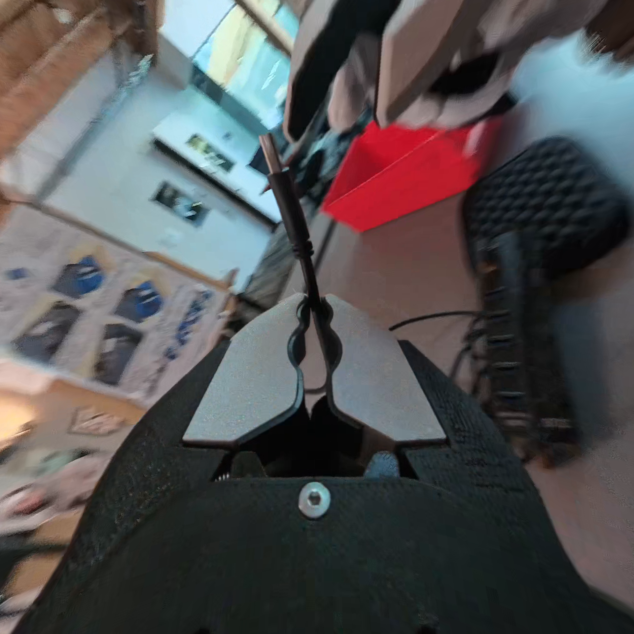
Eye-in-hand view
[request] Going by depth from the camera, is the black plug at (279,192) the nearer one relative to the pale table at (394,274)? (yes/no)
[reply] Yes.
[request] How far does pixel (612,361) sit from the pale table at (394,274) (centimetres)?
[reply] My estimate is 27 cm.
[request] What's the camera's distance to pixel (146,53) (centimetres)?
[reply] 437 cm from the camera.
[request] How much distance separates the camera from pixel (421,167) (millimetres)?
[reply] Depth: 365 mm.
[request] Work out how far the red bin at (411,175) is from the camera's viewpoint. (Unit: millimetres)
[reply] 382 mm.
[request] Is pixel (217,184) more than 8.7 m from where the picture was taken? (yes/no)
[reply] No.
